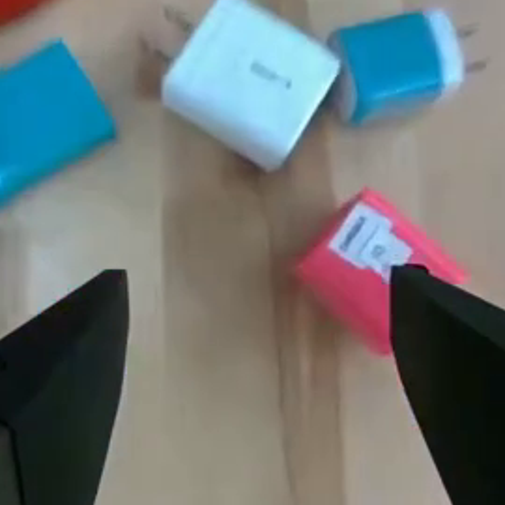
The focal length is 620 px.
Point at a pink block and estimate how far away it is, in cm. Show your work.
Location: (371, 262)
Endpoints: (333, 314), (419, 228)
Apparent size = √((419 - 333)² + (314 - 228)²) = 122 px
Actual size ≈ 3.7 cm
Distance = focal length · actual size / apparent size = 620 · 3.7 / 122 = 18.8 cm
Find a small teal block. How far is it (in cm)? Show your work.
Location: (399, 64)
Endpoints: (340, 76), (462, 56)
Apparent size = √((462 - 340)² + (76 - 56)²) = 124 px
Actual size ≈ 4.0 cm
Distance = focal length · actual size / apparent size = 620 · 4.0 / 124 = 20.0 cm
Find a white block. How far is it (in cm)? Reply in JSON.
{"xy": [251, 77], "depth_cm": 19.6}
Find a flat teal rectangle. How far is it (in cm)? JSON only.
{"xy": [2, 131], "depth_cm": 19.9}
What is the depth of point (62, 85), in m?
0.203
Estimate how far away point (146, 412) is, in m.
0.206
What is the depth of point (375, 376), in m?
0.212
